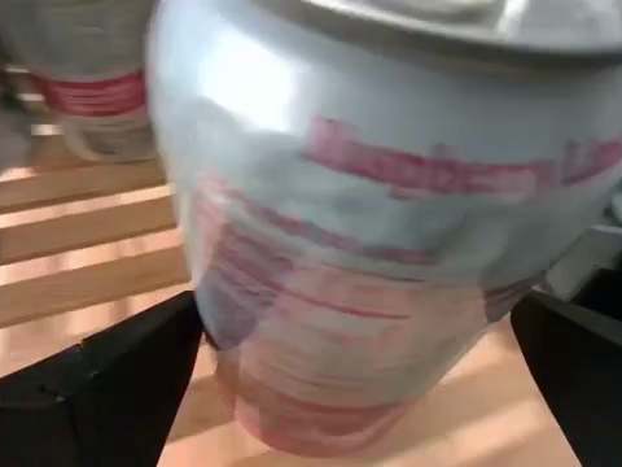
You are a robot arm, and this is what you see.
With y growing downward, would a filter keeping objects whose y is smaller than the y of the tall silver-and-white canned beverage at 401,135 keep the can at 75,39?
yes
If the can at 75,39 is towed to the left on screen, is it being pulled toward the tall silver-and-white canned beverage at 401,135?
no
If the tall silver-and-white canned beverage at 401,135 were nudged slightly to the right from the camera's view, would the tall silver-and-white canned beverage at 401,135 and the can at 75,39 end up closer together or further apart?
further apart
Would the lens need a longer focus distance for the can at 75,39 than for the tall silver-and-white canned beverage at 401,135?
yes
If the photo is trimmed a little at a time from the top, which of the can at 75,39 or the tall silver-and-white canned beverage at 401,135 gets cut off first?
the can
